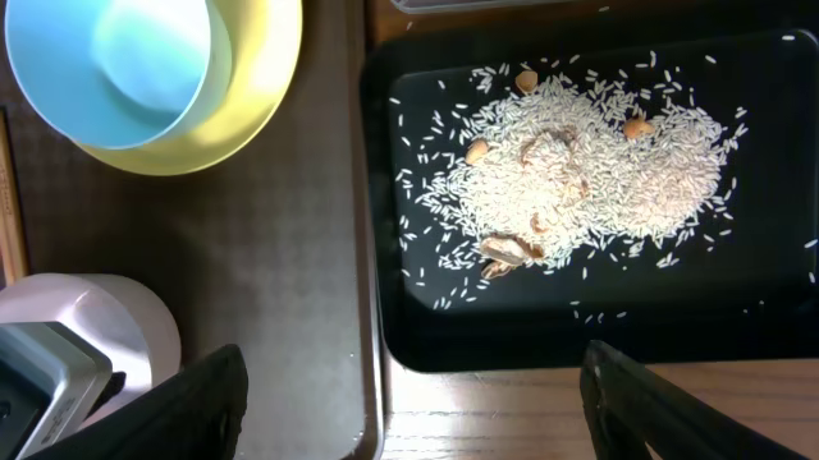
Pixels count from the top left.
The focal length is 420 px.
gripper advance to level with the rice scraps located at (x=589, y=179) - 168 millimeters
the rice scraps located at (x=589, y=179) sideways correction - right: 109 millimeters
